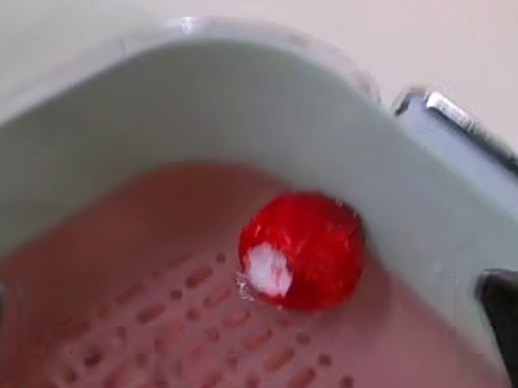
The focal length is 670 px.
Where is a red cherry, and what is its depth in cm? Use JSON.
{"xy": [302, 248], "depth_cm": 15.7}
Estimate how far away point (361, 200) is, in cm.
15.7
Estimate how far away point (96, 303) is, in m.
0.175
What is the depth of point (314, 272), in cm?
15.6
